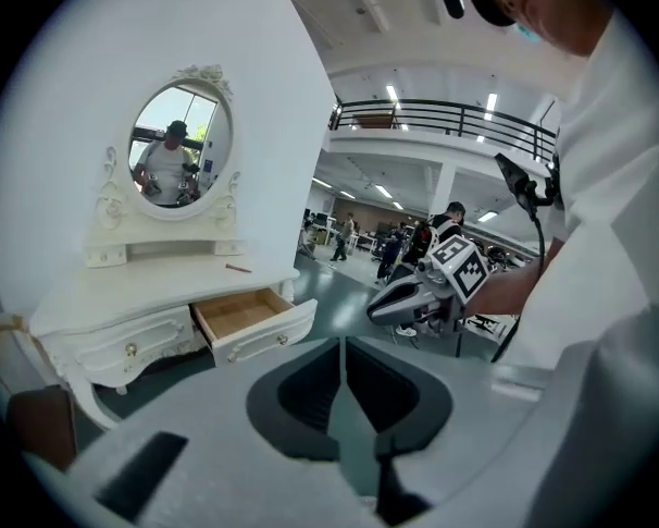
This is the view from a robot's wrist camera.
Input: Taking the spot at (200, 298) as the reference, how far behind it is the spot at (301, 258) in depth, in cm? A rough figure will do.
Output: The spot at (301, 258) is 349cm farther back.
Input: what's the real distance the spot at (211, 257) to the spot at (301, 258)
[cm] A rough figure will do.
Output: Just about 325cm.
Input: Tell me if the spot at (211, 257) is nearer to the camera than 100cm. True or false?
Output: true
Input: Which is the closer of the two, the spot at (264, 125) or the spot at (369, 223)?
Output: The closer one is the spot at (264, 125).
Input: If I drew a straight line from the spot at (362, 158) to the spot at (264, 125), how long would it be, in cm? A rough figure will do.
Output: ~330cm
